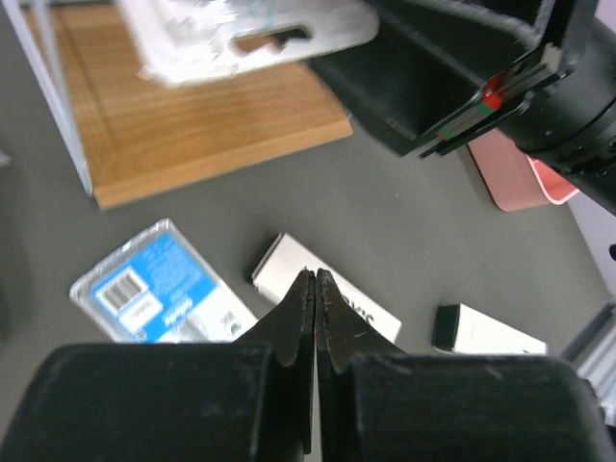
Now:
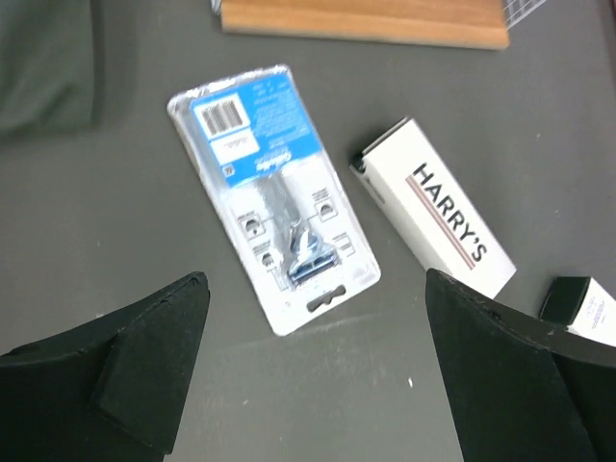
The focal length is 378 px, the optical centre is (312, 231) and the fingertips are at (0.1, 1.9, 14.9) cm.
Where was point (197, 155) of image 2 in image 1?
[109, 330]
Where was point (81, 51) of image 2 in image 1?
out of view
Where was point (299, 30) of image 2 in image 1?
[170, 186]
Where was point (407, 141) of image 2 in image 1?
[286, 255]
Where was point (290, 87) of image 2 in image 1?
[175, 241]
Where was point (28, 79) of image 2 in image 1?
out of view
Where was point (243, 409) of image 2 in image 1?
out of view
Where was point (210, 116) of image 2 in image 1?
[111, 296]
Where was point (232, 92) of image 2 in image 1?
[125, 267]
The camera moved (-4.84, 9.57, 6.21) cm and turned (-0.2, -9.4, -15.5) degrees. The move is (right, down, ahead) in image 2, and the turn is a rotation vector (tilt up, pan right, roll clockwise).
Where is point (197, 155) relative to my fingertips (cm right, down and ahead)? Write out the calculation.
Match in image 1: (109, 330)
Lens distortion: small
Without the rotation = (109, 330) rotated by (0.2, 9.4, 15.5) degrees = (166, 276)
Shift in y = 276 - 155 = 121 px
Pixels from centre = 276 - 231 = 45 px
Depth = (focal length · move down - pixels from centre · move ahead) / shift = (378 · 9.57 - 45 · 6.21) / 121 = (3617.46 - 279.45) / 121 = 3338.01 / 121 = 27.6 cm
Right of the camera = (x - centre x) · depth / focal length = (197 - 312) · 27.6 / 378 = -8.4 cm
Down from the camera = (y - centre y) · depth / focal length = (155 - 231) · 27.6 / 378 = -5.5 cm
From the fingertips = (right, down, depth) - fingertips = (-8.4, -5.5, 27.6) - (0.1, 1.9, 14.9) = (-8.5, -7.4, 12.7) cm
Would closing now pinch that exact spot? no
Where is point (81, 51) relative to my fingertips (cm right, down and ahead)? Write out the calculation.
Match in image 1: out of view, so can't triangulate
Depth ≈ 21.7 cm
Right of the camera ≈ -13.5 cm
Down from the camera ≈ -10.5 cm
From the fingertips = (right, down, depth) - fingertips = (-13.5, -10.5, 21.7) - (0.1, 1.9, 14.9) = (-13.6, -12.4, 6.8) cm
Would closing now pinch that exact spot? no
